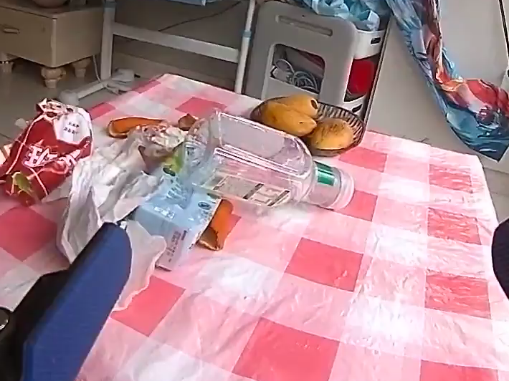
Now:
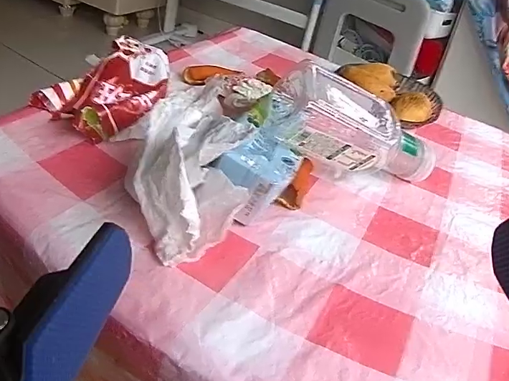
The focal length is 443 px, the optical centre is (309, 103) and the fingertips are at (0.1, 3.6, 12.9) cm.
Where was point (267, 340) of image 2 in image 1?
[196, 376]
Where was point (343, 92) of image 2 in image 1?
[251, 133]
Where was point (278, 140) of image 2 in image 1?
[194, 186]
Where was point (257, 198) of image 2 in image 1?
[176, 245]
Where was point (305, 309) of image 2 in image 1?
[231, 344]
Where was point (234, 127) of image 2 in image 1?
[147, 180]
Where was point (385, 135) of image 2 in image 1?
[296, 170]
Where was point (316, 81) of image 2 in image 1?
[222, 127]
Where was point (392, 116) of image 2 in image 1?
[303, 150]
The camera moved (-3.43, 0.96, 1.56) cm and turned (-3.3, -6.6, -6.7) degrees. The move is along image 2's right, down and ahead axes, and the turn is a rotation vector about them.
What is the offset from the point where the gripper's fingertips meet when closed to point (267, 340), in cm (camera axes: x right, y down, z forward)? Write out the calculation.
In image 1: (196, 376)
Lens distortion: too large to triangulate
Depth ≈ 21.7 cm
Right of the camera ≈ -2.3 cm
Down from the camera ≈ 13.0 cm
Offset = (right, down, depth) − fingertips = (-2.3, 13.0, 21.7) − (0.1, 3.6, 12.9) = (-2.4, 9.4, 8.8) cm
Between the fingers? no
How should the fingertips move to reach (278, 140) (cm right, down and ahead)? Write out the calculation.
In image 1: (194, 186)
Lens distortion: too large to triangulate
Depth ≈ 33.3 cm
Right of the camera = (x − centre x) × depth ÷ focal length = (278 − 309) × 33.3 ÷ 443 = -2.3 cm
Down from the camera = (y − centre y) × depth ÷ focal length = (140 − 103) × 33.3 ÷ 443 = 2.8 cm
Offset = (right, down, depth) − fingertips = (-2.3, 2.8, 33.3) − (0.1, 3.6, 12.9) = (-2.4, -0.8, 20.4) cm
Between the fingers? no
